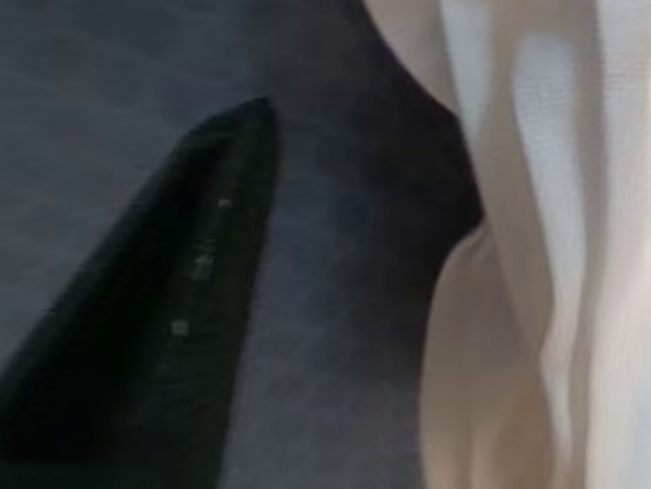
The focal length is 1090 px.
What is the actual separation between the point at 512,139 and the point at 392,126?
36mm

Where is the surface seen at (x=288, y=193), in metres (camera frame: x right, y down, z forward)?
(-0.005, -0.007, 0.150)

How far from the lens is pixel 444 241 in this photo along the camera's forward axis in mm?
161

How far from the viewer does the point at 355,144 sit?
0.489 feet

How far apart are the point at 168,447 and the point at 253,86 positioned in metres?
0.064

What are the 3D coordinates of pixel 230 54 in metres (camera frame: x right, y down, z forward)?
(-0.011, -0.024, 0.138)

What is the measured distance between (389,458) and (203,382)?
9.6cm

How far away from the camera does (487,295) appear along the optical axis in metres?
0.142

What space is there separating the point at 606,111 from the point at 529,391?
0.042 meters

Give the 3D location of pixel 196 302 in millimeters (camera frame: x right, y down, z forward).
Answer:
(-10, 5, 93)

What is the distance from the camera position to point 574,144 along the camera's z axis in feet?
0.366

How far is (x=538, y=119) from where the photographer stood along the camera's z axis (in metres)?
0.111

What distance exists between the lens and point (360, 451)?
0.595ft

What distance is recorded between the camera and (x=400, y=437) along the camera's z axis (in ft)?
0.602

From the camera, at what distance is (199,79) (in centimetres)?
13.8

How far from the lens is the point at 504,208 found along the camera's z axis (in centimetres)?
12.0
